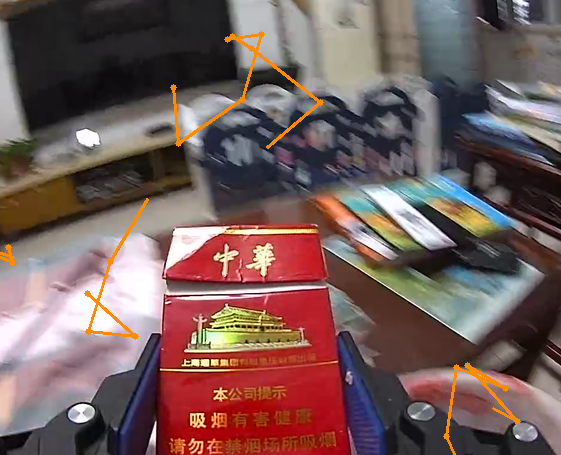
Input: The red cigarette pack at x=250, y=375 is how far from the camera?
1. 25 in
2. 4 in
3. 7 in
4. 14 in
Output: 2.
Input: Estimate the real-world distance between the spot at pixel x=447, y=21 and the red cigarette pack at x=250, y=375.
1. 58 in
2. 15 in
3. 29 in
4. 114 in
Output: 4.
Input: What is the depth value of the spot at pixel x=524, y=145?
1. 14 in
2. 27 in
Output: 2.
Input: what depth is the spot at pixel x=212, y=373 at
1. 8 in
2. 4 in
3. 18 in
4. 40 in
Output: 2.
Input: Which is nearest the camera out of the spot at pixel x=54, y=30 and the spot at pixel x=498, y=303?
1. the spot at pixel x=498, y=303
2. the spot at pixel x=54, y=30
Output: 1.
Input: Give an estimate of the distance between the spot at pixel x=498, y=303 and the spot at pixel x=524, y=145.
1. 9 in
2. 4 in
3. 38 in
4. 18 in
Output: 4.
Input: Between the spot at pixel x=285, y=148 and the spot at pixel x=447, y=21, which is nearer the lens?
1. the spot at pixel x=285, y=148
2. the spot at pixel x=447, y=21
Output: 1.
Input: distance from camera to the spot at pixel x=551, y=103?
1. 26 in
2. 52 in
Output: 1.
